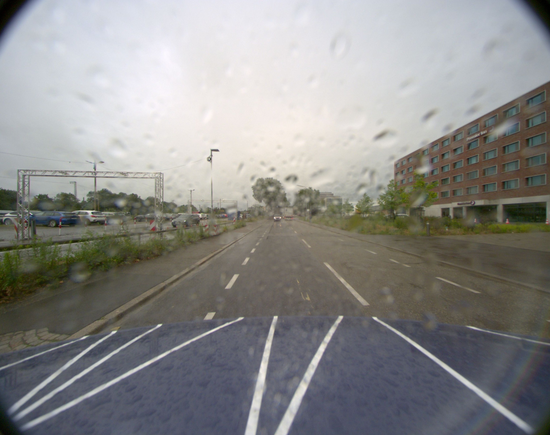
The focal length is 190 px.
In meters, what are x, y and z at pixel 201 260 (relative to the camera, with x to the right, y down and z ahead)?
(-2.79, 1.52, 7.20)

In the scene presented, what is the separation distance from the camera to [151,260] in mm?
6916

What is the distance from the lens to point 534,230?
42.8 ft

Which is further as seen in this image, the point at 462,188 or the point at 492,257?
the point at 462,188

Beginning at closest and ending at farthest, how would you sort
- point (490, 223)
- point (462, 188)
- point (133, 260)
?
point (133, 260), point (490, 223), point (462, 188)

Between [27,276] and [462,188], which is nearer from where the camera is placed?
[27,276]

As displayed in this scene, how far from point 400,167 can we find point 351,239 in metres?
65.0

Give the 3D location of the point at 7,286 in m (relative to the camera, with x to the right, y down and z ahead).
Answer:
(-4.99, 1.24, 3.59)

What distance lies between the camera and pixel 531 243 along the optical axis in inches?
364

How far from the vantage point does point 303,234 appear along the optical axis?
556 inches

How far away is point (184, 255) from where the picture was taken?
26.3 ft

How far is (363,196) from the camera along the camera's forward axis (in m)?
35.7

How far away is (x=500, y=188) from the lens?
111ft

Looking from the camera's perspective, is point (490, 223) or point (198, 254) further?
point (490, 223)

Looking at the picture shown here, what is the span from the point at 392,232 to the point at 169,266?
1530 centimetres

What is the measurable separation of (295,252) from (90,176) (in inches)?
421

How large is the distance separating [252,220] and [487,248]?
39466mm

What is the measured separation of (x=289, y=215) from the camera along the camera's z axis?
5731cm

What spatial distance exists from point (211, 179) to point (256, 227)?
12.3m

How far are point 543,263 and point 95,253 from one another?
13.1 m

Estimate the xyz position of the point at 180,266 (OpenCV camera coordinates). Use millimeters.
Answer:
(-3210, 1547, 6470)

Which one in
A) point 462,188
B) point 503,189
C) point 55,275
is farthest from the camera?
point 462,188

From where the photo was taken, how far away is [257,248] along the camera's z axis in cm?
976
